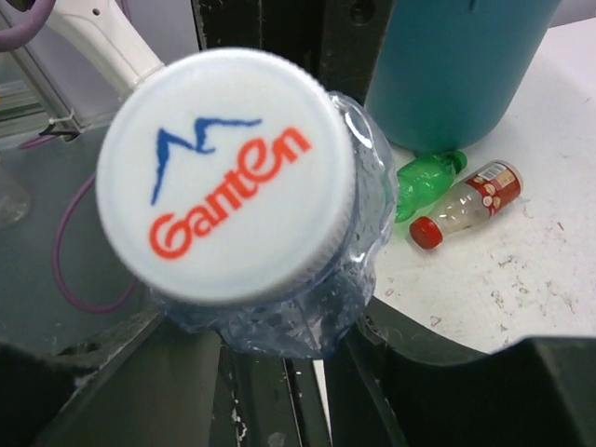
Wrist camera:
[request] Which of the green bottle seen at (x=427, y=174) or the white cap seen at (x=227, y=165) does not have the other one to its right, from the camera's view?
[reply] the green bottle
[request] Which side of the green bottle seen at (x=427, y=174) do I put my fingers on to slide it closer to the gripper, left or right, in the camera view?
[reply] right
[request] Which would a lidar pulse from the camera bounce back from sooner: the green bottle seen at (x=427, y=174) or the white cap seen at (x=227, y=165)?
[reply] the white cap
